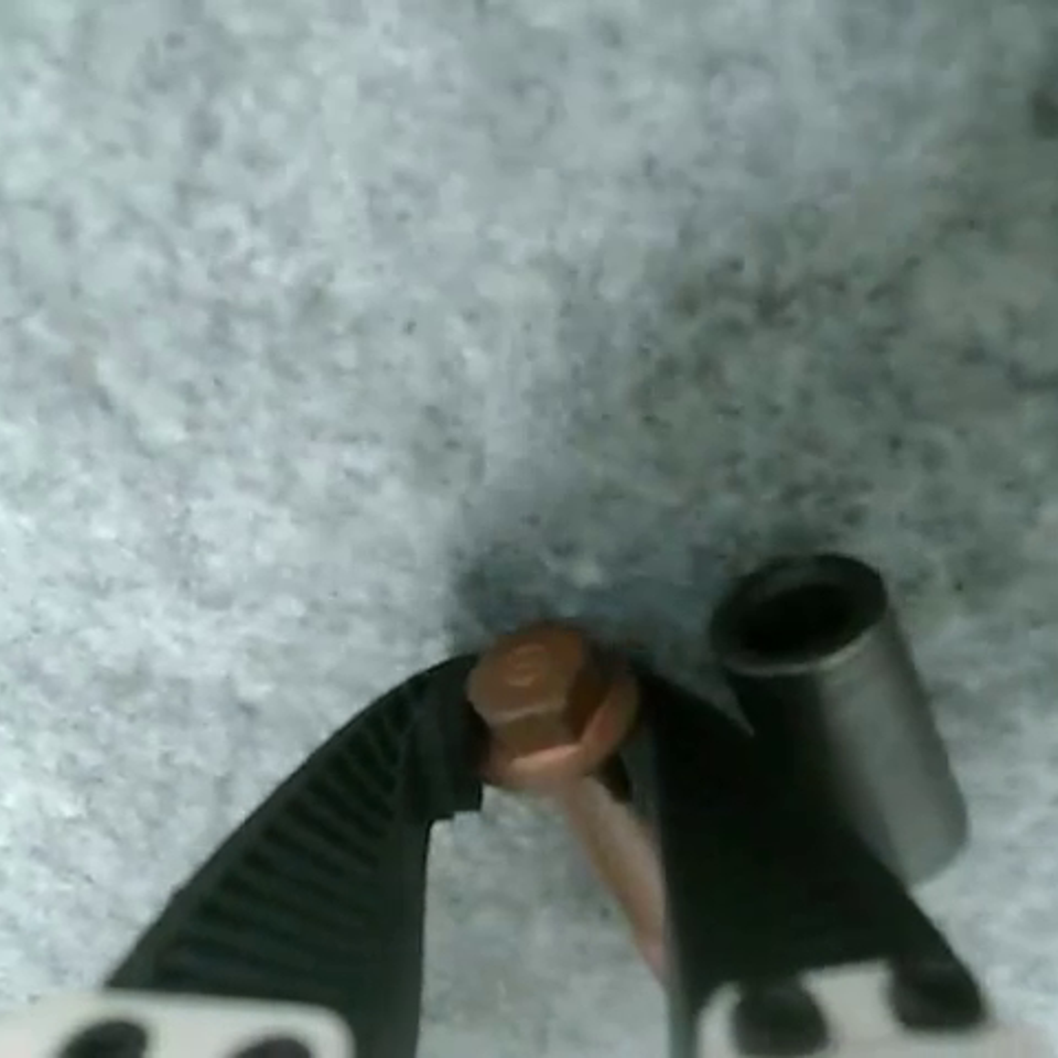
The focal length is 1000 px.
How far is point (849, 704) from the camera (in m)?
0.093
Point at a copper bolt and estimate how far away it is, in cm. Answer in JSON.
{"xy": [556, 699], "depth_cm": 9.6}
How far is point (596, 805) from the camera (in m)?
0.108
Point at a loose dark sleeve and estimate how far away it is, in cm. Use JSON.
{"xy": [843, 699], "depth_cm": 9.3}
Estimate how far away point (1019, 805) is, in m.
0.123
